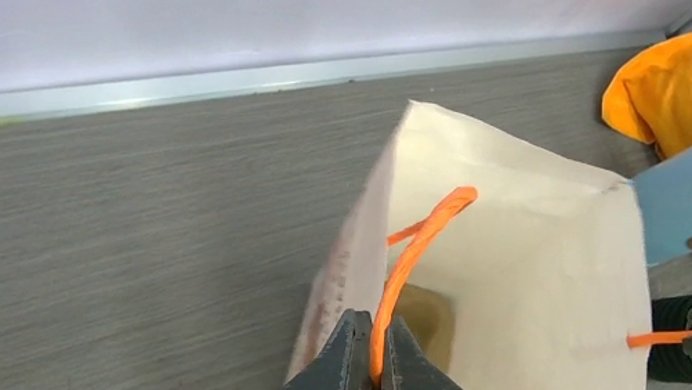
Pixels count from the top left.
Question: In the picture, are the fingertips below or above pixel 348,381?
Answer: Above.

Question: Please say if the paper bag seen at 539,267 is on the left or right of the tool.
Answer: right

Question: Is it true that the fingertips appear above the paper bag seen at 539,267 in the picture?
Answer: No.

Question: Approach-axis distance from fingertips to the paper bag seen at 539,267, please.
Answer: 103 millimetres.

